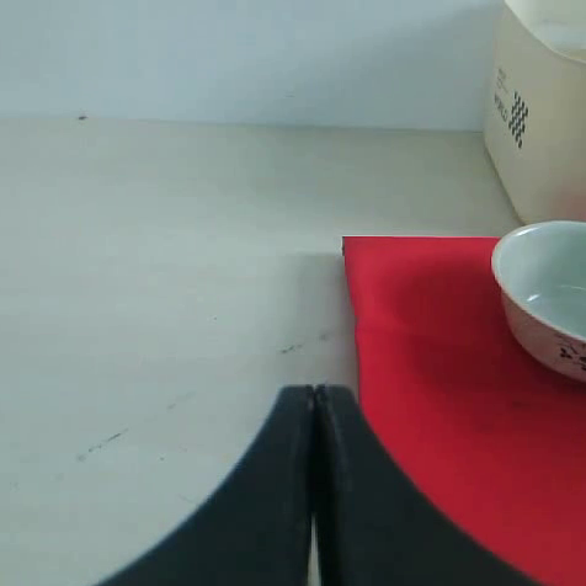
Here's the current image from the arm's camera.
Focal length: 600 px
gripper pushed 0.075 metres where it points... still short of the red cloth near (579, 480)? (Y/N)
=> Y
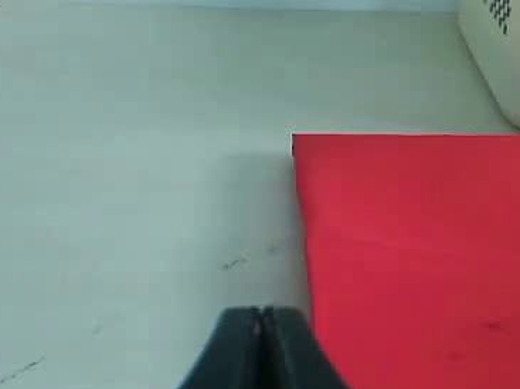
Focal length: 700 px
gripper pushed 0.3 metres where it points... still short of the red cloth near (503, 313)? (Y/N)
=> N
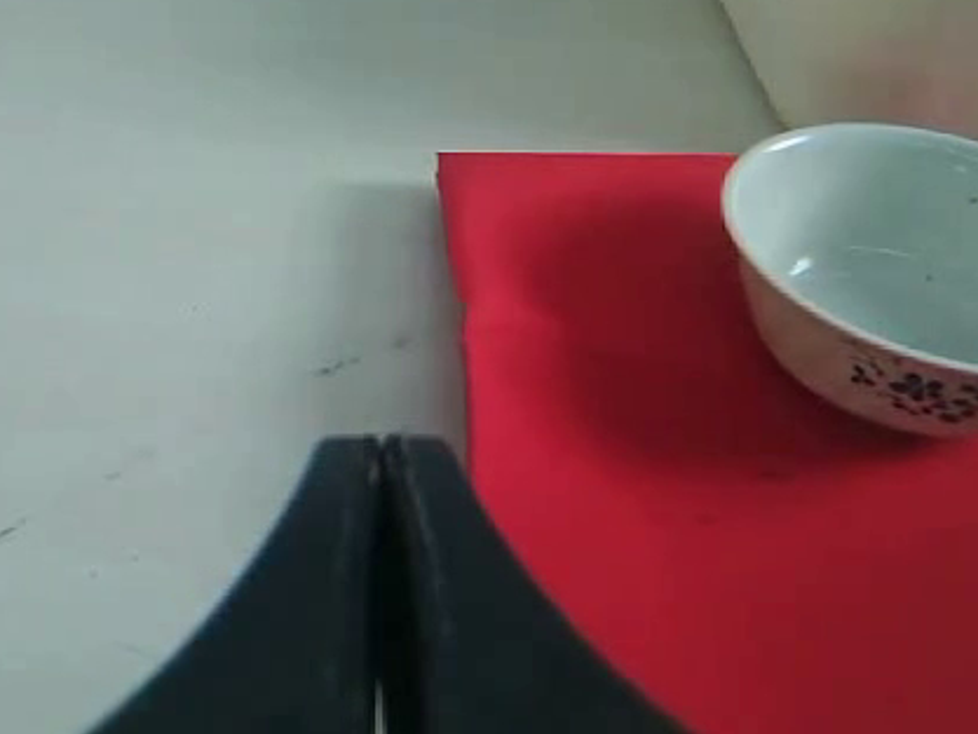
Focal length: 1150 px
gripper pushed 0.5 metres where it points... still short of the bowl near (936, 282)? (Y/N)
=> N
